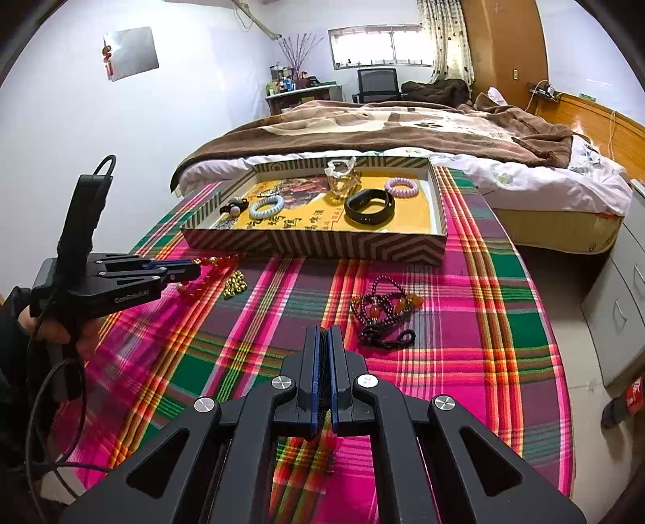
### Can you tell how far point (295, 308) is from the camera? Report lengths in cm. Roughly is fine. Just the number.
21

### Can you tell how far point (129, 223) is from the camera? Report lengths in cm. Roughly is fine. Just the number.
112

### Can you tell how far point (191, 86) is from the camera? Report lengths in cm. Roughly is fine. Just the number.
128

### Can you tell how far point (311, 431) is from the camera? Report lengths in cm. Roughly is fine. Just the number.
6

### Can you tell how far point (137, 427) is from the camera? Report lengths in cm. Roughly is fine. Just the number.
13

### Can you tell how far point (311, 119) is from the camera? Report lengths in cm. Roughly is fine. Just the number.
99

### Has point (282, 322) got more than 40 cm of space between it and the camera? Answer yes or no.
no

